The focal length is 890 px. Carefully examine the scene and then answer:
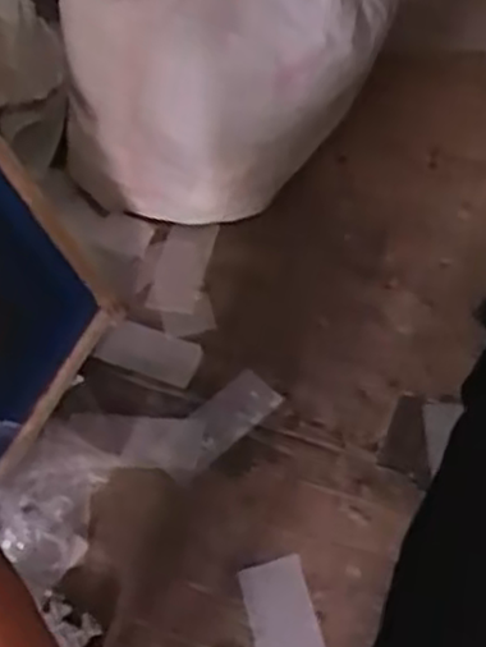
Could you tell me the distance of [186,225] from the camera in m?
1.858

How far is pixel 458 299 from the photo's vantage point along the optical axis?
1.732 meters

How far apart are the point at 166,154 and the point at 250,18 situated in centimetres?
34.4

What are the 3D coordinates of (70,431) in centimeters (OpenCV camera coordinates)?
(-30.5, 19.1, 160.8)

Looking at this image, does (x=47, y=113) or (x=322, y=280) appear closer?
(x=322, y=280)

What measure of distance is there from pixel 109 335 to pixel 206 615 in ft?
1.881

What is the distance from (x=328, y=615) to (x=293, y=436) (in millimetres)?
312

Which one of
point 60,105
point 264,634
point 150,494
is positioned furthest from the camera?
point 60,105

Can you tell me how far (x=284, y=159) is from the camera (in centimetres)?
172.3

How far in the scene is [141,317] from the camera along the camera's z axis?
1788 mm

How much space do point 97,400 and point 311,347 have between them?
407 millimetres

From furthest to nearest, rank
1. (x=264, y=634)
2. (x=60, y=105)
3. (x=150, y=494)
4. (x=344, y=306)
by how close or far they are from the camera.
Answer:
(x=60, y=105) → (x=344, y=306) → (x=150, y=494) → (x=264, y=634)

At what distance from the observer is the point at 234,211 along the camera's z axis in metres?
1.794

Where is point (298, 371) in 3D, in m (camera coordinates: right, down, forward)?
(0.103, 0.088, 1.661)

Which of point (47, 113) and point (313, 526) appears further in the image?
point (47, 113)

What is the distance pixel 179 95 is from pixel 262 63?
0.164 metres

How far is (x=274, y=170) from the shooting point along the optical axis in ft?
5.700

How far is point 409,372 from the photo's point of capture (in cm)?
166.0

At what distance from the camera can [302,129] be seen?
5.431 feet

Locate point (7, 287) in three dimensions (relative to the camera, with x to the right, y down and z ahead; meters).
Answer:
(-0.397, -0.062, 1.509)

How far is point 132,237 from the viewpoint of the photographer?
5.977 feet

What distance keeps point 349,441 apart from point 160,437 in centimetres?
33.7

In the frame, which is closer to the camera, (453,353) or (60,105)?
(453,353)
